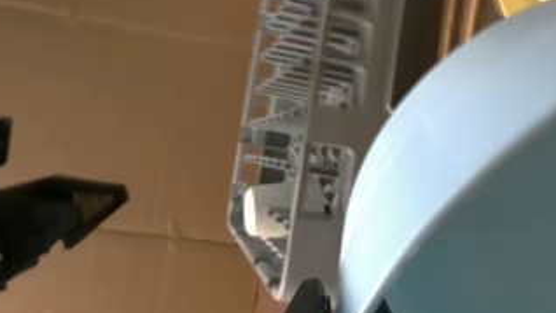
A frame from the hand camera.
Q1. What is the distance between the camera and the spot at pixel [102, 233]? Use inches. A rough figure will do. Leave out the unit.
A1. 43

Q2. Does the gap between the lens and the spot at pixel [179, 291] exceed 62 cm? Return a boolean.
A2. true

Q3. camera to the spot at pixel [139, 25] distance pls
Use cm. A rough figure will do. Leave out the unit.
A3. 109

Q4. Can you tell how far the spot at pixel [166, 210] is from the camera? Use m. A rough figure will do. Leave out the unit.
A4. 1.12

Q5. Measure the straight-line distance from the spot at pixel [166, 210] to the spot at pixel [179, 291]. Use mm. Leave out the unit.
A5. 156

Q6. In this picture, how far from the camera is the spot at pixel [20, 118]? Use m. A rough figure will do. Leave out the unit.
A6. 1.07

